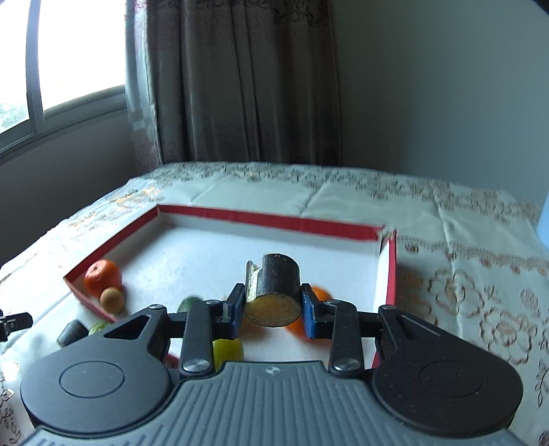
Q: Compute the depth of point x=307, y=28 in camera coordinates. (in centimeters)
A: 85.7 cm.
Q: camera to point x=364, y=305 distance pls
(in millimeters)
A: 211 mm.
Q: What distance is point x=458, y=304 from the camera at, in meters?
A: 0.193 m.
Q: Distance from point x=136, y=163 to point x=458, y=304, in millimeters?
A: 913 mm.
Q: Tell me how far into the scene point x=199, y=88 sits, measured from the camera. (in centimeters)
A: 66.3 cm.
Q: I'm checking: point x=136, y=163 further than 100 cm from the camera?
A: No.
